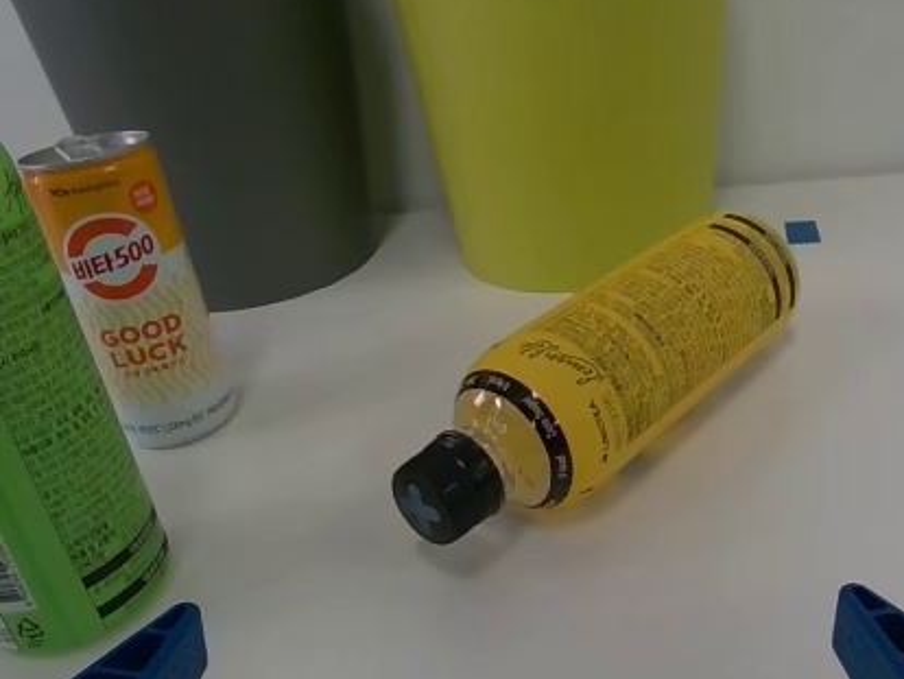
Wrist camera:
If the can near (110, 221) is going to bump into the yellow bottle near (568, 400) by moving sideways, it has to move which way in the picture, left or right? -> right
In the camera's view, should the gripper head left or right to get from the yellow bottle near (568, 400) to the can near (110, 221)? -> left
